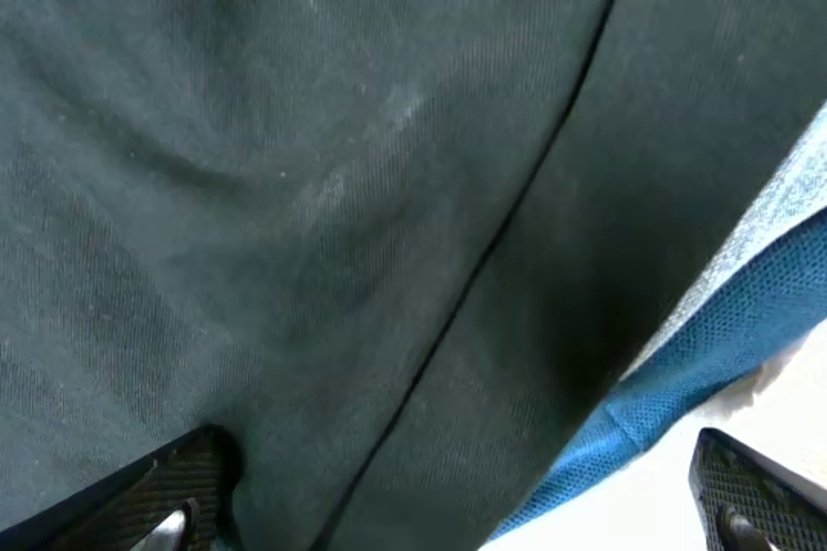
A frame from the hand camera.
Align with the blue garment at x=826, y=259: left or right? Right.
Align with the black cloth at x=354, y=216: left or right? Left.
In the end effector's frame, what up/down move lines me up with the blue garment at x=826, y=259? Up: 1.4 inches.
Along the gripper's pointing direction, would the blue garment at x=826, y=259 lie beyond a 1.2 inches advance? No.
